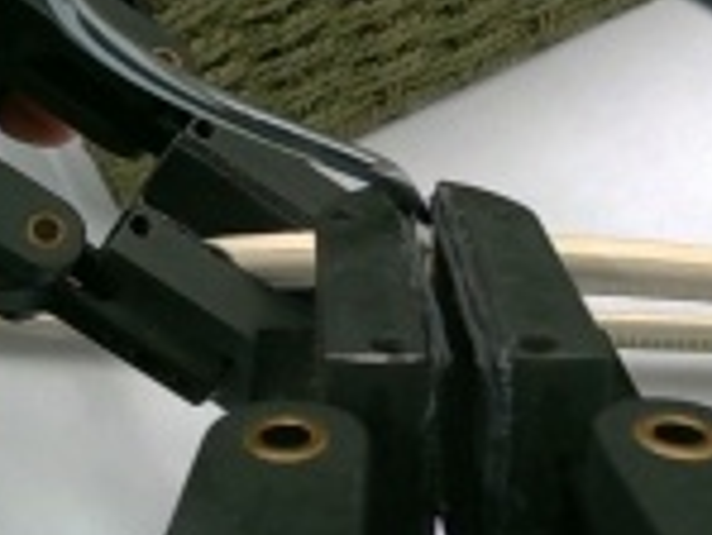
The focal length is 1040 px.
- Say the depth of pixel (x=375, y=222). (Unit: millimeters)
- 113mm.
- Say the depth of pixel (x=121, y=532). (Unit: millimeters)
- 229mm.
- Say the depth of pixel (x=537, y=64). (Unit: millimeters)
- 325mm.
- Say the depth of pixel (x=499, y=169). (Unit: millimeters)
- 292mm.
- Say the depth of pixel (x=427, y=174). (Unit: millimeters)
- 297mm.
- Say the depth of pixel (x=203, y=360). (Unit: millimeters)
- 136mm.
